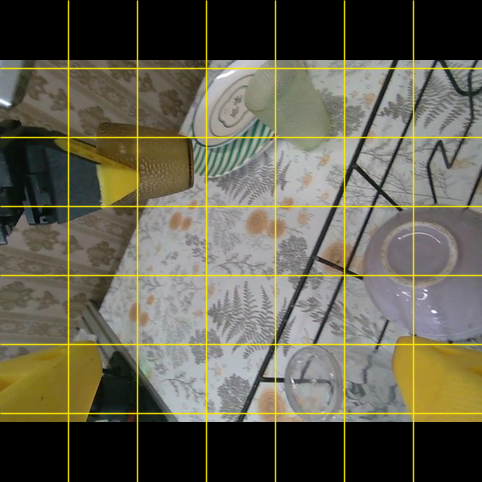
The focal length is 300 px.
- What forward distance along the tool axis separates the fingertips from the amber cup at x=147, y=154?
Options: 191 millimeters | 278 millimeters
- 191 millimeters
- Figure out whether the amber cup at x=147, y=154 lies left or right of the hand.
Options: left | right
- left
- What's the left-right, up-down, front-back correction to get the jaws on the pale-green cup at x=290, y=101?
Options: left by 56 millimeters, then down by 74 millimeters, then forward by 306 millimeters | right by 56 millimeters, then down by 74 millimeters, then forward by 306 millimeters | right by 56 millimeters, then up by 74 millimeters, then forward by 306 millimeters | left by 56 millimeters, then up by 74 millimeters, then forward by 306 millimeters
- right by 56 millimeters, then up by 74 millimeters, then forward by 306 millimeters
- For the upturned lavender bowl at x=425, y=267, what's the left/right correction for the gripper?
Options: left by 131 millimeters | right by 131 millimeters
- right by 131 millimeters
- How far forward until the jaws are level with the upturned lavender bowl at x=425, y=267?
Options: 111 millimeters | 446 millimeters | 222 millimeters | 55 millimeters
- 111 millimeters
